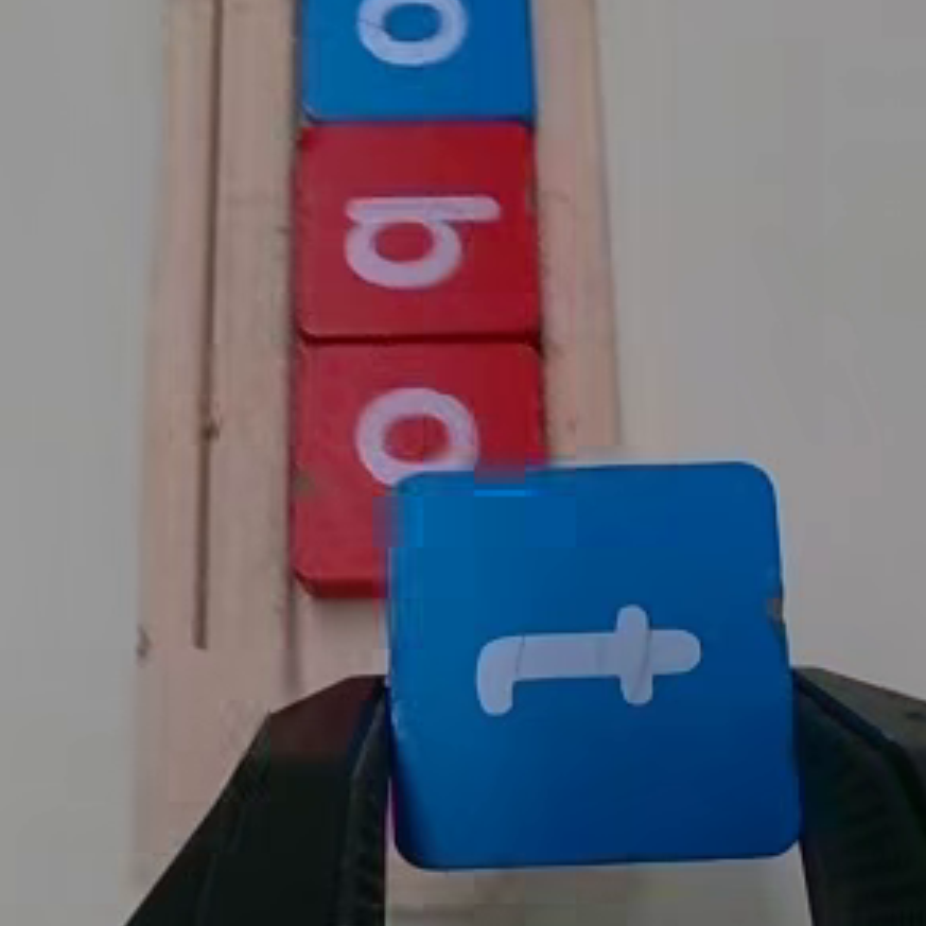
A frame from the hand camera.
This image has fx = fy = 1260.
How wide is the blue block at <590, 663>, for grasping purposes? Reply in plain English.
Somewhere near 3.0 centimetres.
